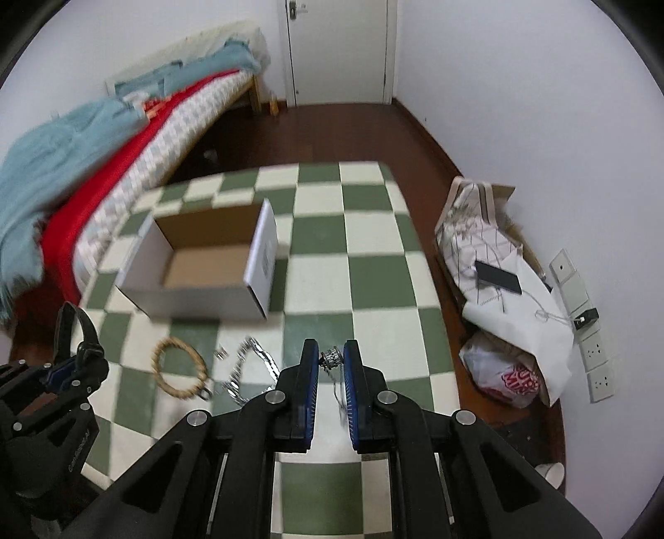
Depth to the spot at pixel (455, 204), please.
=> Approximately 63.8 centimeters.
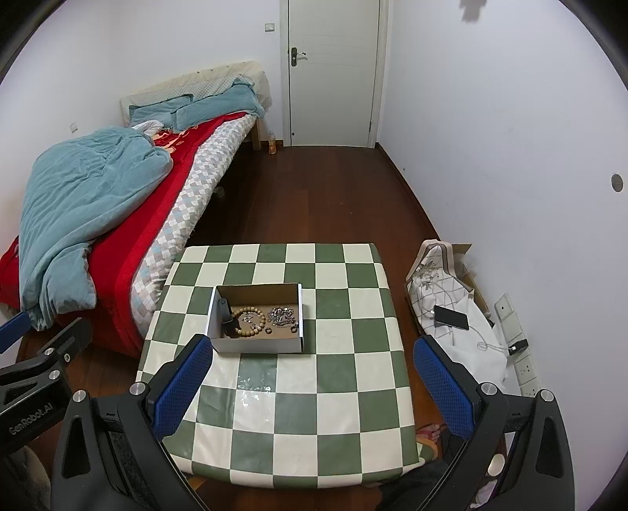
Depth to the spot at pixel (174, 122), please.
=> Approximately 150.3 centimeters.
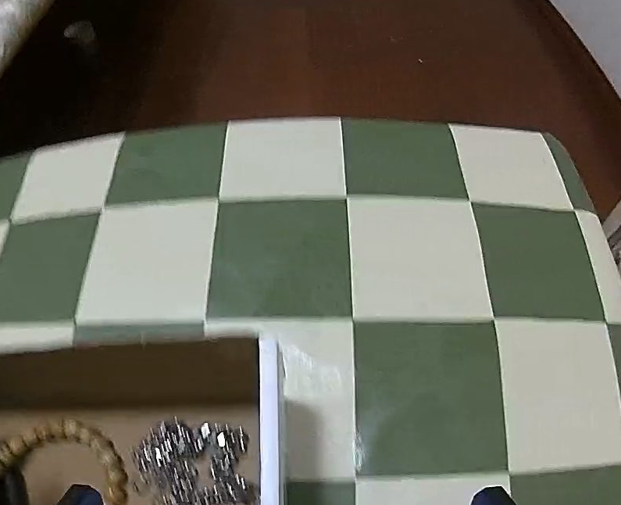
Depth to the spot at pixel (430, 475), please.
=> Approximately 19.6 centimeters.
